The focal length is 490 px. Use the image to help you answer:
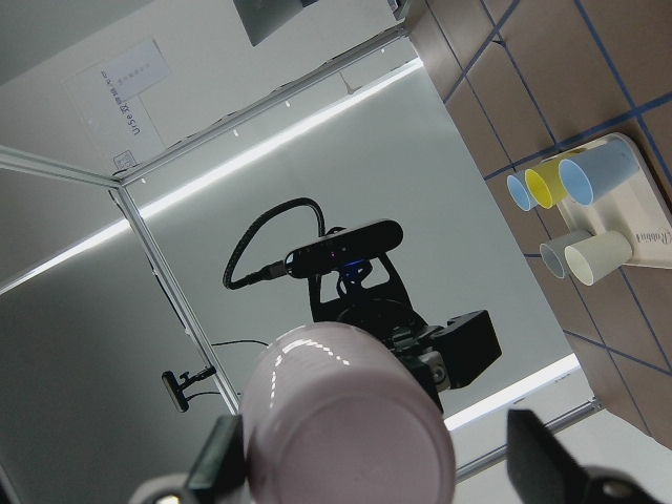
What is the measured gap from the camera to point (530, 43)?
2.606 feet

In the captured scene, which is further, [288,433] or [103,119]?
[103,119]

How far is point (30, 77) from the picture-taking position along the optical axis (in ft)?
8.03

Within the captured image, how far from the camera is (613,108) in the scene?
0.68 meters

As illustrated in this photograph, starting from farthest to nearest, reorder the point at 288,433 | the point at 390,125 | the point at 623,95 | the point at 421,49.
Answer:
the point at 390,125 > the point at 421,49 > the point at 623,95 > the point at 288,433

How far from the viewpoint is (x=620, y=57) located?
61.9 centimetres

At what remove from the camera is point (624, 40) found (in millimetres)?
597

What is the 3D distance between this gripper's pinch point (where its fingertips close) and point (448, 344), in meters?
0.10

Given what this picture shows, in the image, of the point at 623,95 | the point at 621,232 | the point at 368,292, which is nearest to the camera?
the point at 368,292

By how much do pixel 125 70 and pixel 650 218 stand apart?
2464 millimetres

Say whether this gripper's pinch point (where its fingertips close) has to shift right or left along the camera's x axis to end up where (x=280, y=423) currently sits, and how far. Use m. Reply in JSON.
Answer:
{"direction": "left", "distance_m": 0.028}

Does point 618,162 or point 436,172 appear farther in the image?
point 436,172

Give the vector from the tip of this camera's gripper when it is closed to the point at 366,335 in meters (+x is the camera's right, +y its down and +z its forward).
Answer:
(-0.001, -0.025, 0.031)

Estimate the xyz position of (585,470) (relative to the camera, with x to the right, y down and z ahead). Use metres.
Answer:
(0.057, 0.050, 0.112)

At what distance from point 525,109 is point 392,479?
3.014ft

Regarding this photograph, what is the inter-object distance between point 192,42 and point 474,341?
2.58 m

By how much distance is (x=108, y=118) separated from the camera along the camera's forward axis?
246.2 centimetres

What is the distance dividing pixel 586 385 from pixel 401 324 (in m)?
1.33

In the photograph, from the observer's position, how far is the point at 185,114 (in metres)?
2.47

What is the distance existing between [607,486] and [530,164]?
101.1 centimetres

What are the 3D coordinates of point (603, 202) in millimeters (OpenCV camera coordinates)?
(452, -85, 832)

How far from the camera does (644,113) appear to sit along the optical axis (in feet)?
2.07

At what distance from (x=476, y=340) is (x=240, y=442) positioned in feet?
0.51

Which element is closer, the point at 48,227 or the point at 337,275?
the point at 337,275

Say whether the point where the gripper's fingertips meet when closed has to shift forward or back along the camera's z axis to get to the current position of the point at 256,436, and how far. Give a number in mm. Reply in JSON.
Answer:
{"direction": "back", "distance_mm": 22}

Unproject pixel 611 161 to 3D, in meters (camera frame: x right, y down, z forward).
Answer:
(0.378, -0.126, 0.674)

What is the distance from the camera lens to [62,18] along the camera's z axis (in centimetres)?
244.0
